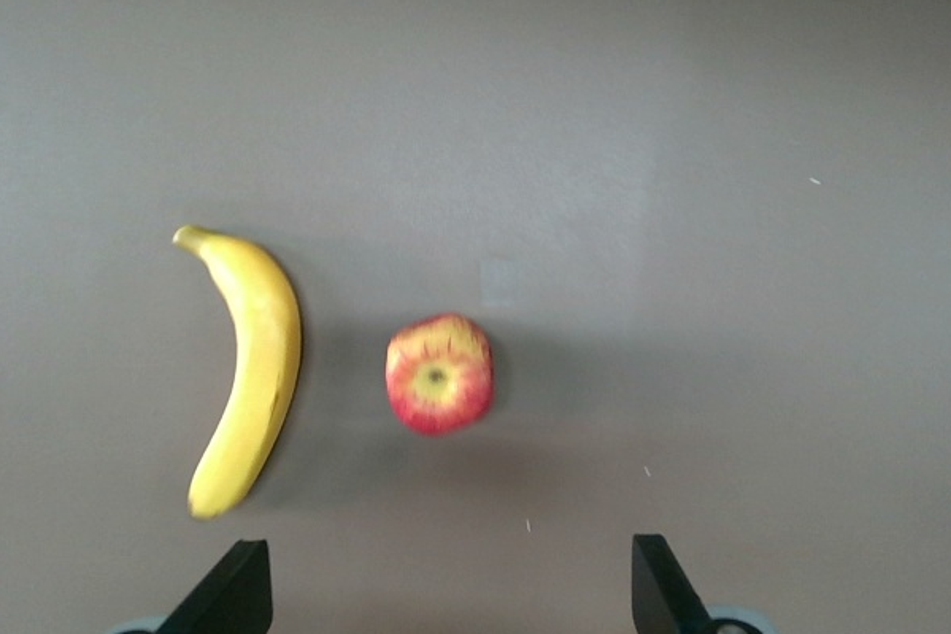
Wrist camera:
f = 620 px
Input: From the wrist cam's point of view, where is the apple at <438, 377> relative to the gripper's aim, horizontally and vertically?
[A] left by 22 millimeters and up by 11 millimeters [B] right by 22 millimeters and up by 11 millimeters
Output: [A]
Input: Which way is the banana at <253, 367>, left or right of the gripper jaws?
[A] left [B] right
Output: [A]
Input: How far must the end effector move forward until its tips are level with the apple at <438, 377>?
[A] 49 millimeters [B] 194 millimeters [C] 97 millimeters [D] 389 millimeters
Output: [B]
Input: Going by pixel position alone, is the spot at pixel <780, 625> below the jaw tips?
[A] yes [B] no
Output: [A]
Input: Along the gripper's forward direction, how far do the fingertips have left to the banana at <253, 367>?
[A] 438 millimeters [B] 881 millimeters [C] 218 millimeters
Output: [C]
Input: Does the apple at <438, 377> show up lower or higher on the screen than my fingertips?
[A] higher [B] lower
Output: [A]
